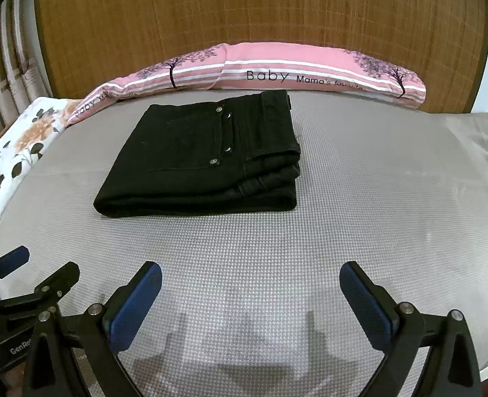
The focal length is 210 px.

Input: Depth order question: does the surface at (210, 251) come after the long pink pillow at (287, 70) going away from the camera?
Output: no
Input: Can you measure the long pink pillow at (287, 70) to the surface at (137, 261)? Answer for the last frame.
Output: roughly 46 centimetres
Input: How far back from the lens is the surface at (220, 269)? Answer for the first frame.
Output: roughly 20 centimetres
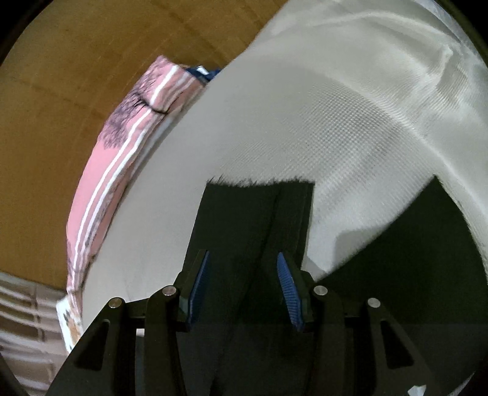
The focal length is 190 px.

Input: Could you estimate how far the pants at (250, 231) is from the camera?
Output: roughly 15 centimetres
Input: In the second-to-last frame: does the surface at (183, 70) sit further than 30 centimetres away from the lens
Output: yes
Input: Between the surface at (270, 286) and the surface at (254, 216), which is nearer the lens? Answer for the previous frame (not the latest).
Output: the surface at (270, 286)
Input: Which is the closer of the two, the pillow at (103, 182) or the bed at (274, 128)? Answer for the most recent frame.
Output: the bed
